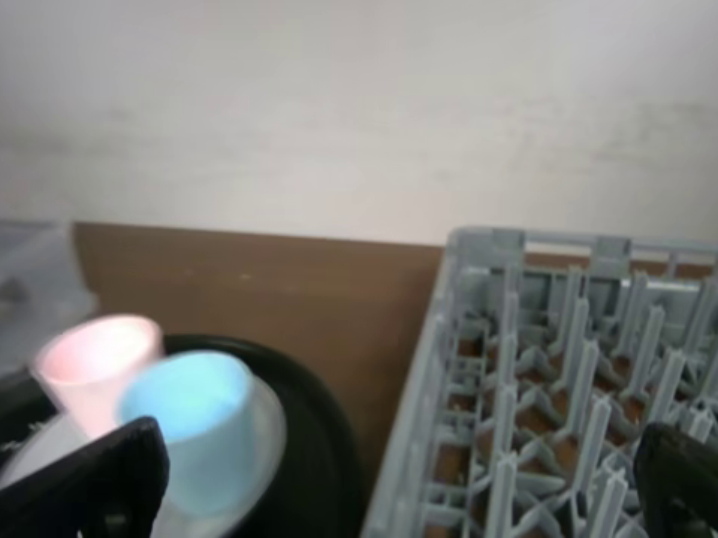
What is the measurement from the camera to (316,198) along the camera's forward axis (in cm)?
67.7

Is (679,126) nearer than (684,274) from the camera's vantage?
No

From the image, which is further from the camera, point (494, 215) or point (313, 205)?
point (313, 205)

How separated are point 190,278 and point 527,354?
1.371 ft

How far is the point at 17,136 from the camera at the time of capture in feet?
2.50

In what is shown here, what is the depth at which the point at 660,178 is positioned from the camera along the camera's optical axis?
545 mm

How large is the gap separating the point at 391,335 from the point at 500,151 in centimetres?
26.8

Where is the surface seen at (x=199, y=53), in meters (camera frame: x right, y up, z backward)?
(-0.200, 0.273, -0.624)

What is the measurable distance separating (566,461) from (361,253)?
0.39 metres

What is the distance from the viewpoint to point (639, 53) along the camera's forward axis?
49.3cm

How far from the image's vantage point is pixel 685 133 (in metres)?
0.52

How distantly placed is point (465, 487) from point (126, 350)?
25.8cm

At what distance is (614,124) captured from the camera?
53.2cm

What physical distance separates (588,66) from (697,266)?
243mm

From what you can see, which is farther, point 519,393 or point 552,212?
point 552,212

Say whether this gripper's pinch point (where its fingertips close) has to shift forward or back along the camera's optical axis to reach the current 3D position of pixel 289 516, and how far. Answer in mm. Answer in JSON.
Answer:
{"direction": "forward", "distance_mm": 227}

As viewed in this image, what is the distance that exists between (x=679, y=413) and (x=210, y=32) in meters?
0.64

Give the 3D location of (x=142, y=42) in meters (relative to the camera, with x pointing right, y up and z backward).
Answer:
(-0.276, 0.290, -0.637)

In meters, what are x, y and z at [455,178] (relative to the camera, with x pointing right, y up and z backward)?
(0.123, 0.115, -0.612)

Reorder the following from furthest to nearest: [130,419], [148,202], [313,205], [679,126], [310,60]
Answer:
1. [148,202]
2. [313,205]
3. [310,60]
4. [679,126]
5. [130,419]

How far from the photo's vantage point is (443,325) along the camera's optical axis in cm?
35.9

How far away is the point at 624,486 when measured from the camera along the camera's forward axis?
222 mm

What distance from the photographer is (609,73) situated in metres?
0.51

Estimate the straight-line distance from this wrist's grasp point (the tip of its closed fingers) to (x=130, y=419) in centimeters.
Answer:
25.4

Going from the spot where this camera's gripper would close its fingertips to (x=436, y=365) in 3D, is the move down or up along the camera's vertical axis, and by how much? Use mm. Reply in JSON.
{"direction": "down", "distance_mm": 32}

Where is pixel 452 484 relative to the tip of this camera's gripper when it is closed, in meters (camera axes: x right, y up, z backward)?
(0.058, -0.114, -0.235)

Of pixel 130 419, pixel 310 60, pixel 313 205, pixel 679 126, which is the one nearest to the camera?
pixel 130 419
